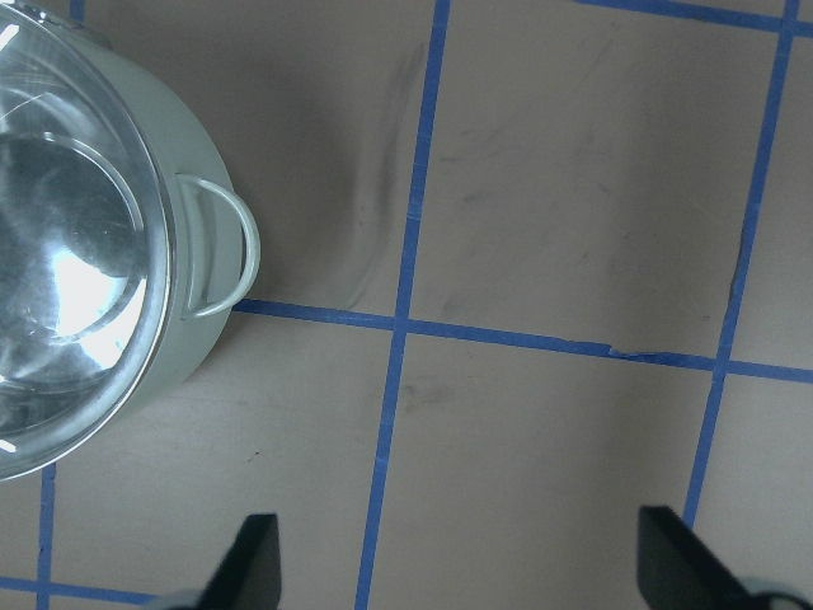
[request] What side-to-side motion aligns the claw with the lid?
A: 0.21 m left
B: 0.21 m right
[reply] A
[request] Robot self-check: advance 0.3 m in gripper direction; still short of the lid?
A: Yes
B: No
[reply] B
